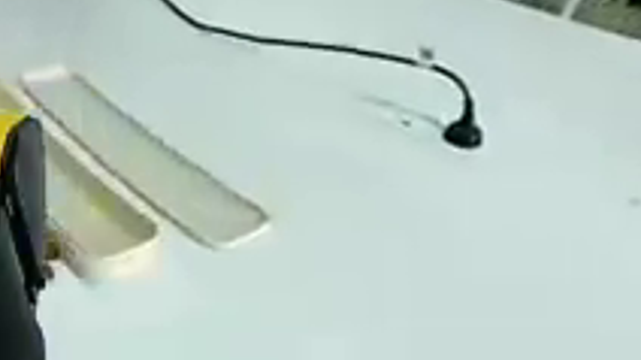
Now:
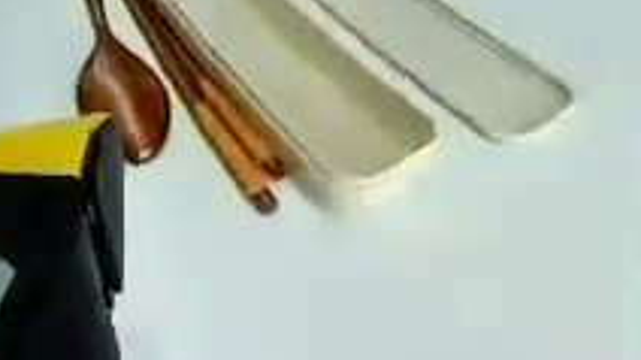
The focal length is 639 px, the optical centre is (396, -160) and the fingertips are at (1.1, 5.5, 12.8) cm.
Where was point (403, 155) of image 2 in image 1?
[134, 245]
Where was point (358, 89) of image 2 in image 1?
[107, 203]
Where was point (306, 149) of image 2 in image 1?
[72, 238]
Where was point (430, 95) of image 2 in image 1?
[159, 211]
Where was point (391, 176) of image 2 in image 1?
[128, 259]
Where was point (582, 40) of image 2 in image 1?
[281, 177]
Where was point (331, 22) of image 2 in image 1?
[90, 159]
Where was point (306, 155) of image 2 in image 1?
[72, 242]
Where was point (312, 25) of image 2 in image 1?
[76, 159]
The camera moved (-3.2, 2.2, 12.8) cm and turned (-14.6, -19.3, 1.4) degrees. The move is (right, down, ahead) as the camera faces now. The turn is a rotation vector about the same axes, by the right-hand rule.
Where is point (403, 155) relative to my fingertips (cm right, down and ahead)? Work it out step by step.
Match in image 1: (134, 245)
Lens distortion: too large to triangulate
Depth ≈ 23.5 cm
Right of the camera ≈ 0.3 cm
Down from the camera ≈ 12.7 cm
Offset = (right, down, depth) − fingertips = (0.3, 12.7, 23.5) − (1.1, 5.5, 12.8) = (-0.8, 7.2, 10.7) cm
Between the fingers? no
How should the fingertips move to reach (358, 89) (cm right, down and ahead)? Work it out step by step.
Match in image 1: (107, 203)
Lens distortion: too large to triangulate
Depth ≈ 26.8 cm
Right of the camera ≈ -1.7 cm
Down from the camera ≈ 11.0 cm
Offset = (right, down, depth) − fingertips = (-1.7, 11.0, 26.8) − (1.1, 5.5, 12.8) = (-2.8, 5.5, 14.0) cm
Between the fingers? no
